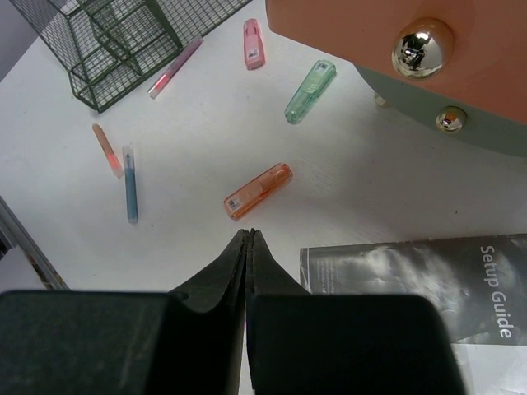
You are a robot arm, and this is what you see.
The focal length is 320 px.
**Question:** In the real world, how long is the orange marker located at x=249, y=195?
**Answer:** I make the orange marker located at x=249, y=195 about 0.085 meters.

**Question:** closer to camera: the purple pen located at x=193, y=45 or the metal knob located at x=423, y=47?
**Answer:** The metal knob, it seems.

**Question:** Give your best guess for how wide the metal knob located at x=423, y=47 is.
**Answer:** 0.021 meters, roughly.

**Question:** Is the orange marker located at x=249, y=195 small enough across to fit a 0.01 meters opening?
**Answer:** Nope.

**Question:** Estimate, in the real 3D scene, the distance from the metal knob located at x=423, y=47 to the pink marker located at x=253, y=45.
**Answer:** Best guess: 0.356 meters.

